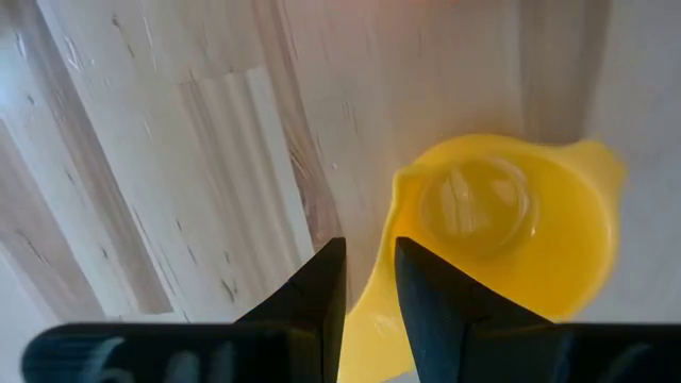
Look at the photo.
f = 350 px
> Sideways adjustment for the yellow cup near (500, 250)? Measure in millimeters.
right 56
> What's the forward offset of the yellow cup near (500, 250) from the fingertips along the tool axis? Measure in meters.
0.032
